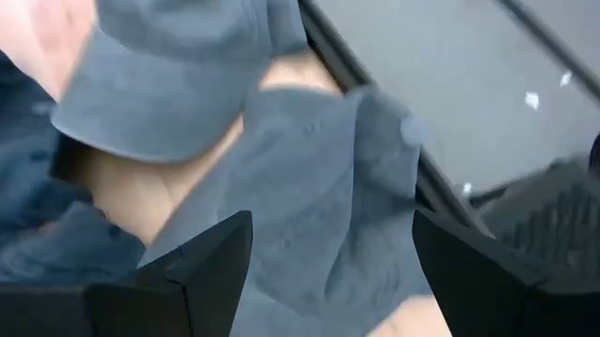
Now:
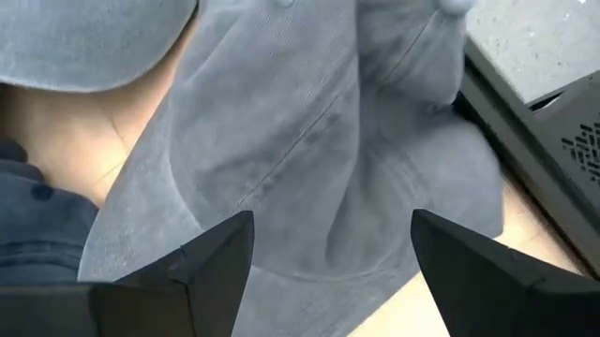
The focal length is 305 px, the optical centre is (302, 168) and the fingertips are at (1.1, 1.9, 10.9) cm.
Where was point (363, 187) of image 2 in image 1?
[351, 250]
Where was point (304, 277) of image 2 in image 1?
[308, 309]
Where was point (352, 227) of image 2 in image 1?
[342, 276]
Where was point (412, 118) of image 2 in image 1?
[387, 205]
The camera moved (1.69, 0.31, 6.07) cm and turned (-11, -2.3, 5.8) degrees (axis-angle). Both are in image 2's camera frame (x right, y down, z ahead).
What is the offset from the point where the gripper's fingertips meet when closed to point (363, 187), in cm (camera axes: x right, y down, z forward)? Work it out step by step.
In image 1: (351, 250)
Lens distortion: small
Without the rotation = (351, 250) rotated by (11, 2.3, -5.8) degrees = (367, 184)
Disparity in x = 367 - 363 = 4 px, too small to triangulate
Depth ~ 14.0 cm
Right of the camera = (x - centre x) * depth / focal length = (363 - 302) * 14.0 / 305 = 2.8 cm
Down from the camera = (y - centre y) * depth / focal length = (187 - 168) * 14.0 / 305 = 0.9 cm
From the fingertips = (right, down, depth) - fingertips = (2.8, 0.9, 14.0) - (1.1, 1.9, 10.9) = (1.7, -1.0, 3.1) cm
Between the fingers? no
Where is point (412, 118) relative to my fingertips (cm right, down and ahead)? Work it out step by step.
In image 1: (387, 205)
Lens distortion: small
Without the rotation = (387, 205) rotated by (11, 2.3, -5.8) degrees = (401, 137)
Disparity in y = 137 - 118 = 19 px
Pixels from centre = 137 - 168 = -31 px
Depth = (focal length * move down - pixels from centre * move ahead) / disparity = (305 * 0.31 - (-31) * 6.07) / 19 = (94.55 - (-188.17)) / 19 = 282.72 / 19 = 14.9 cm
Right of the camera = (x - centre x) * depth / focal length = (412 - 302) * 14.9 / 305 = 5.4 cm
Down from the camera = (y - centre y) * depth / focal length = (118 - 168) * 14.9 / 305 = -2.4 cm
From the fingertips = (right, down, depth) - fingertips = (5.4, -2.4, 14.9) - (1.1, 1.9, 10.9) = (4.3, -4.3, 4.0) cm
Between the fingers? no
